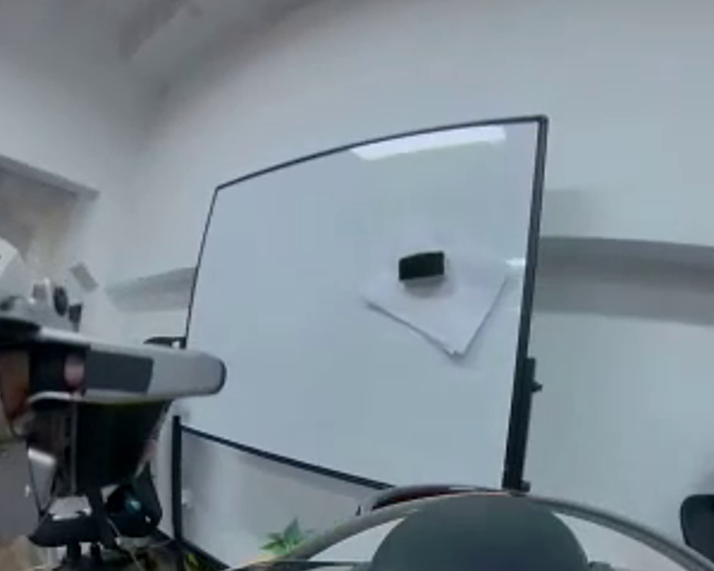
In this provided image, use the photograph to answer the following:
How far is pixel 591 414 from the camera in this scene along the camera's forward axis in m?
0.732

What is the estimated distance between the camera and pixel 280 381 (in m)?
0.987

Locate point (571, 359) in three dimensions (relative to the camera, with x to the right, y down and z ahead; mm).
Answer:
(546, 172, 805)

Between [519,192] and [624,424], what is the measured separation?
2.046 ft

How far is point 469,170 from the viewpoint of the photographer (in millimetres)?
823

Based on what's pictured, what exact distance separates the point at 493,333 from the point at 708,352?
1.916 ft

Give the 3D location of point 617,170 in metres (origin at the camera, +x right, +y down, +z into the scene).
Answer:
(0.609, -0.329, 0.762)

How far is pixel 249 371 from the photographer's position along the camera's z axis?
3.528 ft

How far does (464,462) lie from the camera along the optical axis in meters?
0.629

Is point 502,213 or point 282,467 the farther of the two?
point 282,467

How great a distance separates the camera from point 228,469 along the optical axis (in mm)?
1487

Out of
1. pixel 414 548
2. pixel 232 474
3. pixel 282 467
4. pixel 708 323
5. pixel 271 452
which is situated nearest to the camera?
pixel 414 548

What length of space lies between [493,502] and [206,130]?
239.7cm

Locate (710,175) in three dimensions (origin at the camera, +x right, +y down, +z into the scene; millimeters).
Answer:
(796, -339, 620)

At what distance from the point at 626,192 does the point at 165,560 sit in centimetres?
217.8

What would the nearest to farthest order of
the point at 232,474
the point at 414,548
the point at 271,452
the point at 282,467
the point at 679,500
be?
the point at 414,548, the point at 679,500, the point at 271,452, the point at 282,467, the point at 232,474

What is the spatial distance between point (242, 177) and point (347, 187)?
521 mm

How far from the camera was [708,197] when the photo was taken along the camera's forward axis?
24.01 inches

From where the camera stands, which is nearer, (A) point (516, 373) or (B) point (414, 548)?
(B) point (414, 548)

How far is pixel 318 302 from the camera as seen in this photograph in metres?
0.972

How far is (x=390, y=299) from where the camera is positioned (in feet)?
2.749

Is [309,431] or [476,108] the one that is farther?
[476,108]

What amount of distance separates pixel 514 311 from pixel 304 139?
1.165 metres
